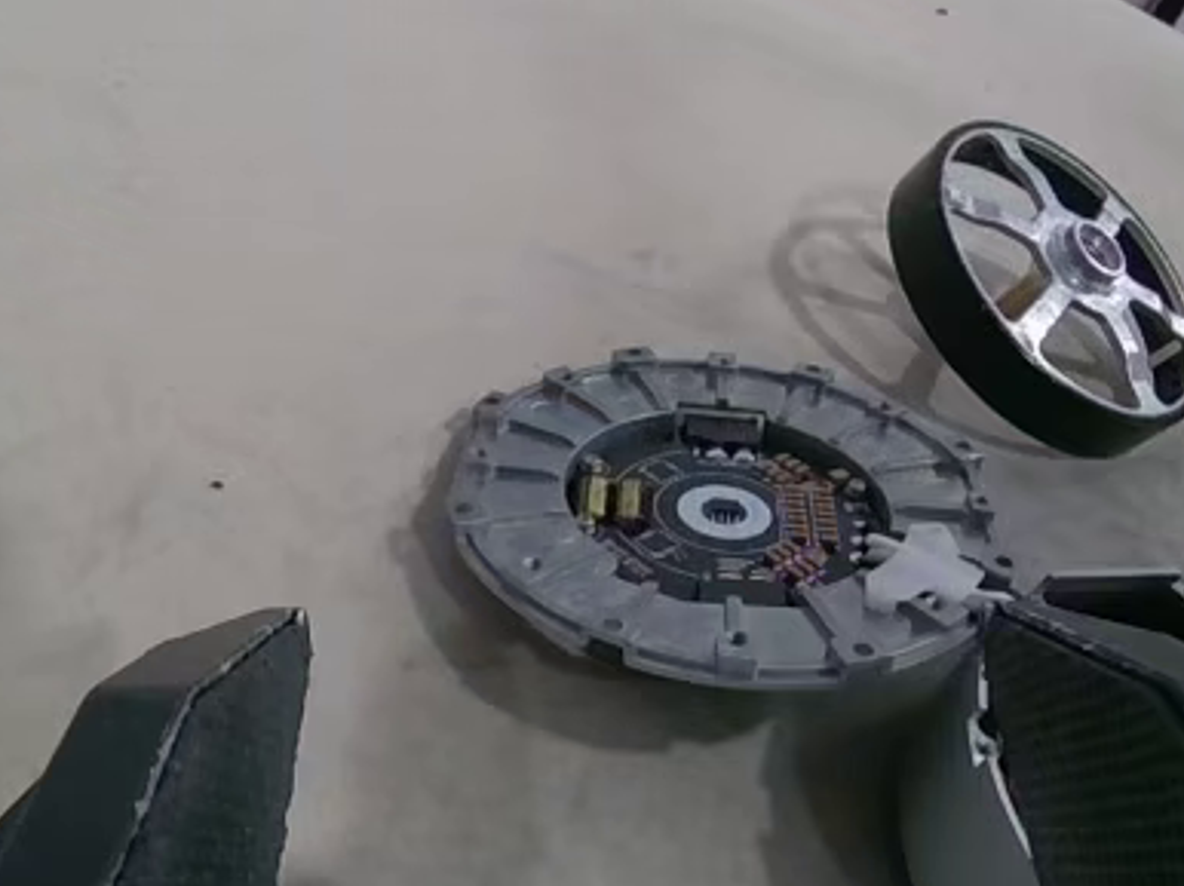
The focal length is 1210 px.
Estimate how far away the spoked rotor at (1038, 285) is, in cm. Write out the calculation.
Actual span: about 8.2 cm
Endpoints: (918, 165), (1174, 421)
Span in pixels = sqrt((1174 - 918)^2 + (421 - 165)^2) = 362 px
Depth = focal length * actual span / span in pixels = 1210 * 8.2 / 362 = 27.4 cm
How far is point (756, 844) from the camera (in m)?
0.171
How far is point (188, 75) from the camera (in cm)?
27.2
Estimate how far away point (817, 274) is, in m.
0.300
